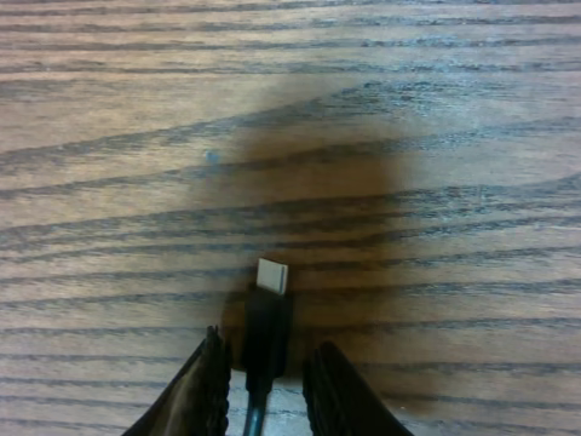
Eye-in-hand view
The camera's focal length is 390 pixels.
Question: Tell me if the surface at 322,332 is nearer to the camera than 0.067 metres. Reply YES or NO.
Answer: NO

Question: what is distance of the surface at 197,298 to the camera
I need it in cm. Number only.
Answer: 10.3

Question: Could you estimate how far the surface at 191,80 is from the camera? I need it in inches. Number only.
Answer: 3.8

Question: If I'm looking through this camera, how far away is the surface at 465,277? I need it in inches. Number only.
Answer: 3.7

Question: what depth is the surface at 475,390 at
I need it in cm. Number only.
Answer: 9.6

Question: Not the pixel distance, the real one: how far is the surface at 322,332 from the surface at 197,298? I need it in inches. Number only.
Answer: 1.3

